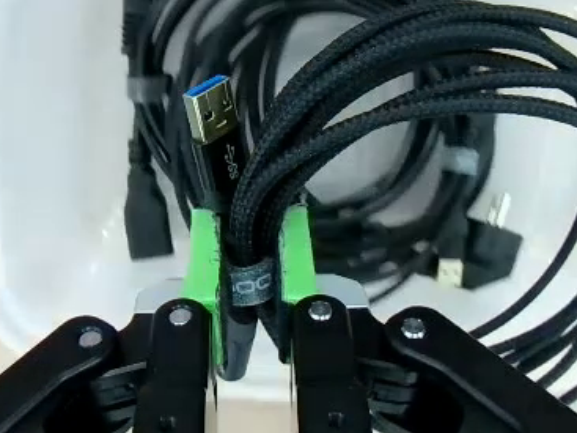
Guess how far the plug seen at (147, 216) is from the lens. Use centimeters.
Depth: 27.7 cm.

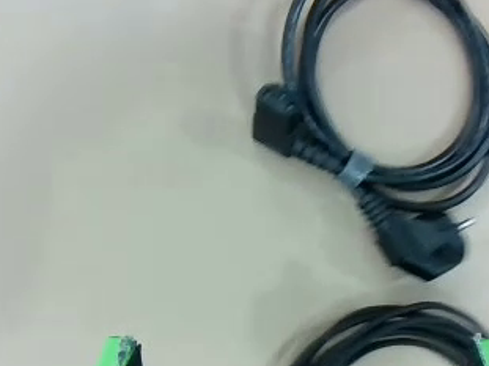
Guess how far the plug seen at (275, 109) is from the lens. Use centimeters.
Depth: 28.0 cm.

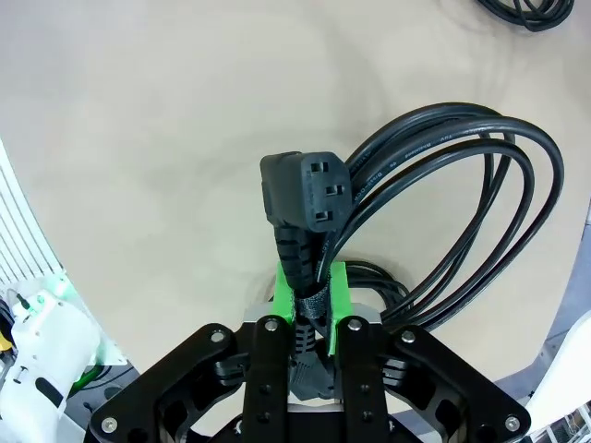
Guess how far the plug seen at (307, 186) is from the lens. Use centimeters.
Depth: 9.3 cm.

